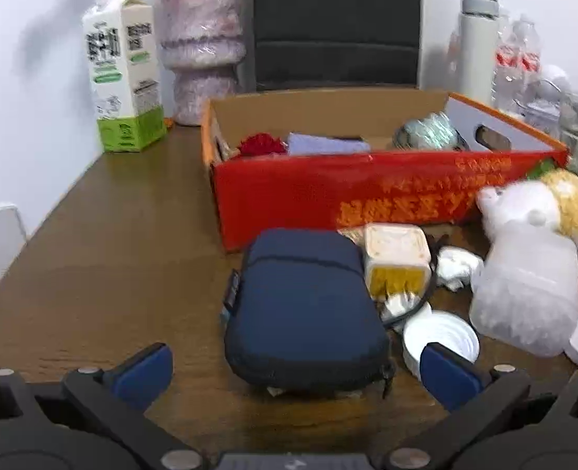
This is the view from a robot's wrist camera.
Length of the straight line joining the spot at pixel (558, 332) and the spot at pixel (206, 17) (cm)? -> 54.6 centimeters.
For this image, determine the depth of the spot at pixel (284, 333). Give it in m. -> 0.154 meters.
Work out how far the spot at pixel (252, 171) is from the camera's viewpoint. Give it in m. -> 0.250 meters.
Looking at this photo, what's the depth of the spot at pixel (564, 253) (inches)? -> 8.1 inches.
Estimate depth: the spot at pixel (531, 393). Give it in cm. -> 7.8 centimeters.
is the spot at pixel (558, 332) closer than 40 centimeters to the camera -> Yep.
